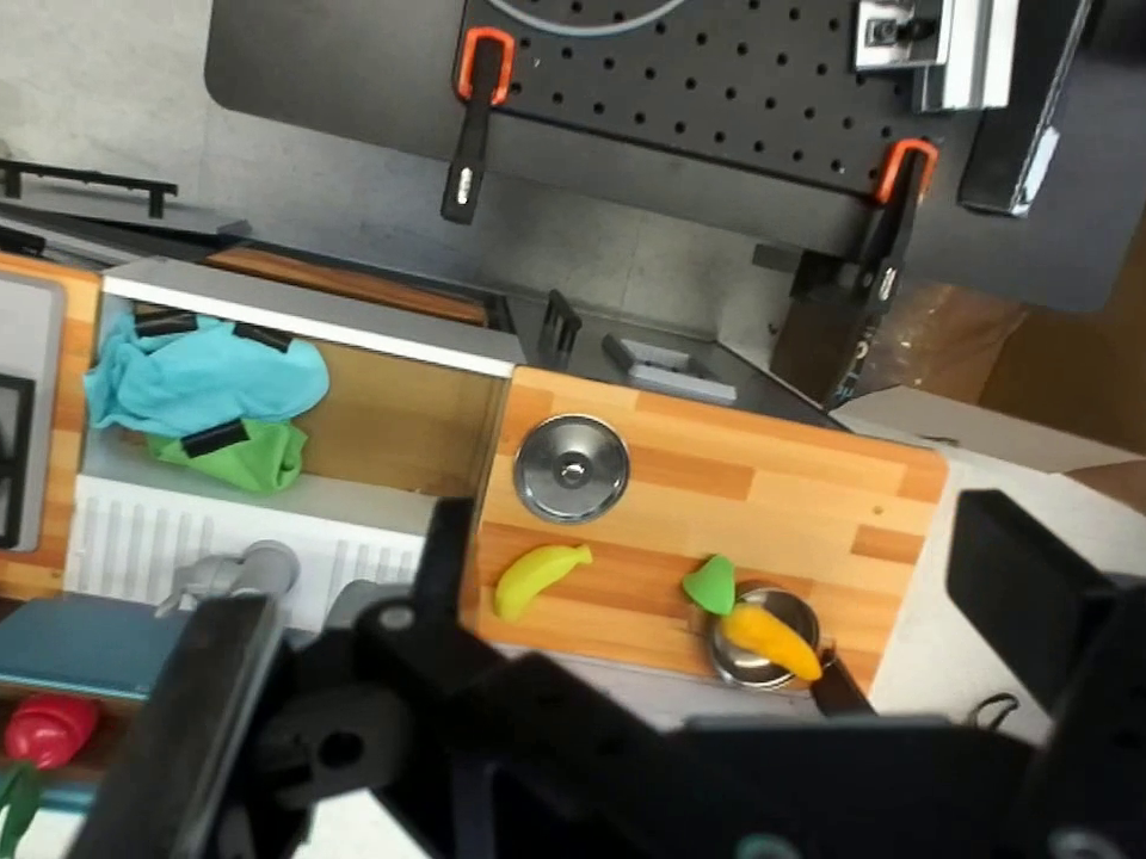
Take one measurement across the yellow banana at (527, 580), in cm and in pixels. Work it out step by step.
Actual span: about 8.3 cm
Endpoints: (496, 606), (571, 546)
Span in the image = sqrt((571 - 496)^2 + (606 - 546)^2) = 96 px
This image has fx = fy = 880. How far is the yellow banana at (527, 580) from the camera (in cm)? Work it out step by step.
Depth = focal length * actual span / span in the image = 880 * 8.3 / 96 = 76.1 cm
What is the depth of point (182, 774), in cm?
8.6
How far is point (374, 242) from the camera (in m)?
1.24
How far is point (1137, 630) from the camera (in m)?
0.11
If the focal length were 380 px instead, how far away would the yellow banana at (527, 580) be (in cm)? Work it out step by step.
Depth = focal length * actual span / span in the image = 380 * 8.3 / 96 = 32.9 cm
